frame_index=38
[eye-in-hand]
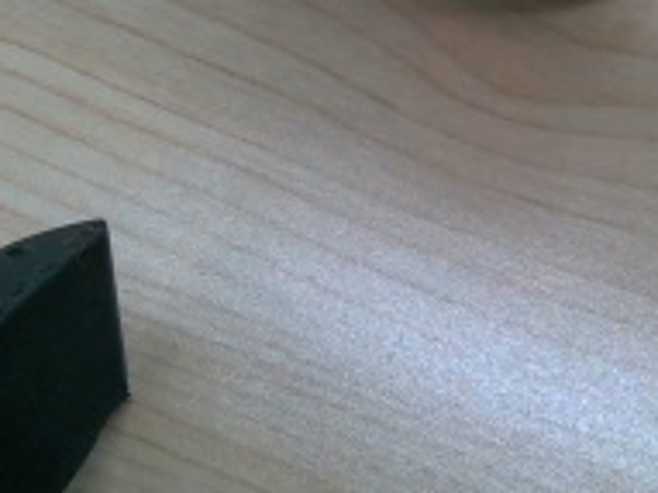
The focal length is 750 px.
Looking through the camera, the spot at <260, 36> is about 12.4 centimeters away.
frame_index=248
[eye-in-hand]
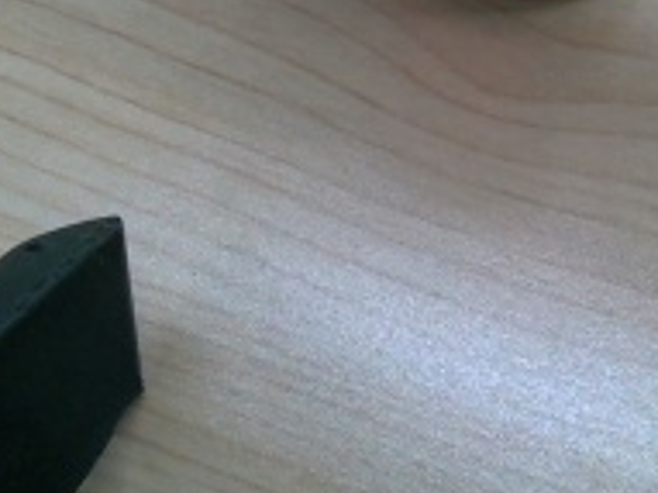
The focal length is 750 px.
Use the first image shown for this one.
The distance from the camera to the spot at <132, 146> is 11.7 centimeters.
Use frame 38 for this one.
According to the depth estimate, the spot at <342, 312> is 10.4 centimeters from the camera.
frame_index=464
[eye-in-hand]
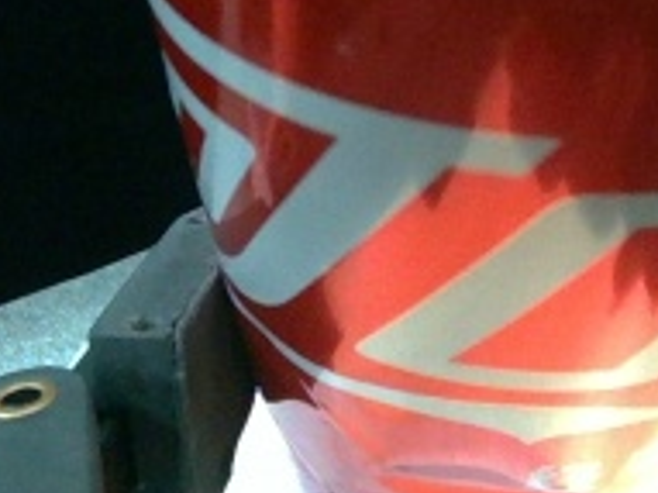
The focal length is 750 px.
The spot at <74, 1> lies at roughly 102.4 centimeters from the camera.
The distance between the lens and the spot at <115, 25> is 107.2 centimeters.
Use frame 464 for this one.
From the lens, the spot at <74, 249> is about 127.5 centimeters away.
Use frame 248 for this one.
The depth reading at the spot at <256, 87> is 12.2 centimeters.
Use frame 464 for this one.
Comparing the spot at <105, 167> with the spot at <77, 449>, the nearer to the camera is the spot at <77, 449>.
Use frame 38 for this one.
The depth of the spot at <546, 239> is 10.5 centimeters.
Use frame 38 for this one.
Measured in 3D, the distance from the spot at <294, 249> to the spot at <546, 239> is 3.6 centimeters.
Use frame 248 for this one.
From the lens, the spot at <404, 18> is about 12.5 centimeters away.
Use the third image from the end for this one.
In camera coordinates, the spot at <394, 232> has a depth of 10.8 centimeters.
